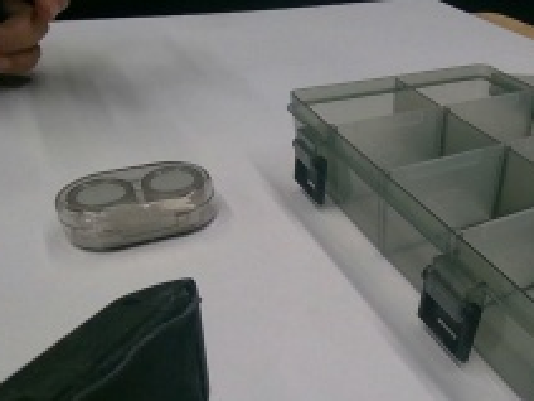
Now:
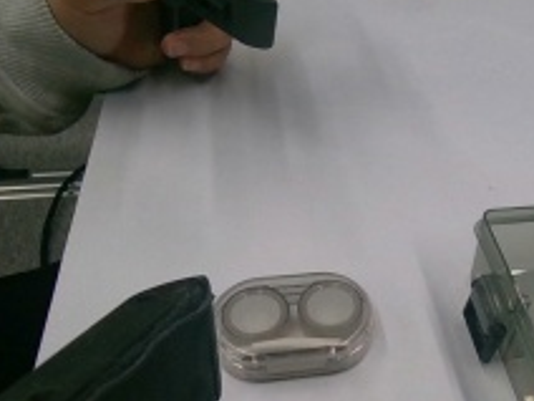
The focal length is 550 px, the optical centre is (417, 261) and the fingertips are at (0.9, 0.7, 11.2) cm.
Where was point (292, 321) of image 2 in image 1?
[136, 194]
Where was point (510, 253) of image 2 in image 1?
[323, 113]
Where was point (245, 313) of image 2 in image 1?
[91, 195]
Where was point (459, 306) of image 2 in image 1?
[290, 175]
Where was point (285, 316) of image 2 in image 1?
[130, 192]
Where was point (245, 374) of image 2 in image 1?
[100, 243]
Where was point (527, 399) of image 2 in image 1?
[367, 227]
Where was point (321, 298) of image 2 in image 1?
[162, 178]
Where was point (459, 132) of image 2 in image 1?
[273, 90]
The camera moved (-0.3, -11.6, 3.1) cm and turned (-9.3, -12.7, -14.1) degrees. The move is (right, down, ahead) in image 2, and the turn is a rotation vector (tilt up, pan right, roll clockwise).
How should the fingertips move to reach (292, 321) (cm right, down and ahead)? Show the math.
In image 1: (136, 194)
Lens distortion: small
Corrected for the turn = (136, 194) rotated by (9.3, 12.7, 14.1) degrees = (301, 60)
Disparity in y = 60 − 321 = -261 px
Pixels from centre = 60 − 261 = -201 px
Depth = (focal length × move down − pixels from centre × move ahead) / disparity = (550 × (-11.6) − (-201) × 3.1) / (-261) = (-6380 − (-623.1)) / (-261) = -5756.9 / (-261) = 22.1 cm
Right of the camera = (x − centre x) × depth / focal length = (292 − 417) × 22.1 / 550 = -5.0 cm
Down from the camera = (y − centre y) × depth / focal length = (321 − 261) × 22.1 / 550 = 2.4 cm
From the fingertips = (right, down, depth) − fingertips = (-5.0, 2.4, 22.1) − (0.9, 0.7, 11.2) = (-5.9, 1.7, 10.9) cm
Between the fingers? no
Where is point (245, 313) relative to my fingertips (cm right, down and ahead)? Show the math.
In image 1: (91, 195)
Lens distortion: small
Corrected for the turn = (91, 195) rotated by (9.3, 12.7, 14.1) degrees = (262, 53)
Disparity in y = 53 − 313 = -260 px
Pixels from centre = 53 − 261 = -208 px
Depth = (focal length × move down − pixels from centre × move ahead) / disparity = (550 × (-11.6) − (-208) × 3.1) / (-260) = (-6380 − (-644.8)) / (-260) = -5735.2 / (-260) = 22.1 cm
Right of the camera = (x − centre x) × depth / focal length = (245 − 417) × 22.1 / 550 = -6.9 cm
Down from the camera = (y − centre y) × depth / focal length = (313 − 261) × 22.1 / 550 = 2.1 cm
From the fingertips = (right, down, depth) − fingertips = (-6.9, 2.1, 22.1) − (0.9, 0.7, 11.2) = (-7.8, 1.4, 10.9) cm
Between the fingers? no
